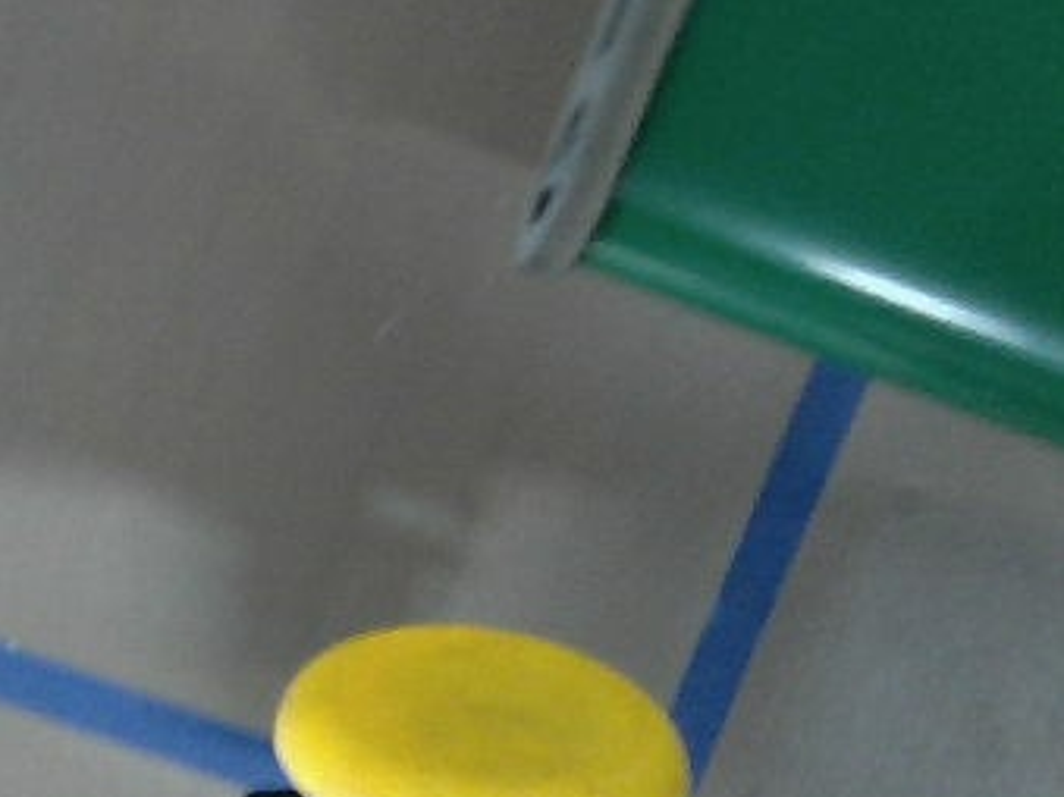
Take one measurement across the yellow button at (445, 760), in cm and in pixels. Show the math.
Real size ~ 4.0 cm
Edge pixels: (280, 760), (685, 760)
Apparent size = 685 - 280 = 405 px
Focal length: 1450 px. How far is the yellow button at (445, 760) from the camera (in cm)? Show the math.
Depth = focal length * real size / apparent size = 1450 * 4.0 / 405 = 14.3 cm
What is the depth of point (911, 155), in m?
0.170
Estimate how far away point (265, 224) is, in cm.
24.1
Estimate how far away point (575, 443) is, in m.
0.247
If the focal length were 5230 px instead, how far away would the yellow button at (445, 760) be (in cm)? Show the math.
Depth = focal length * real size / apparent size = 5230 * 4.0 / 405 = 51.7 cm
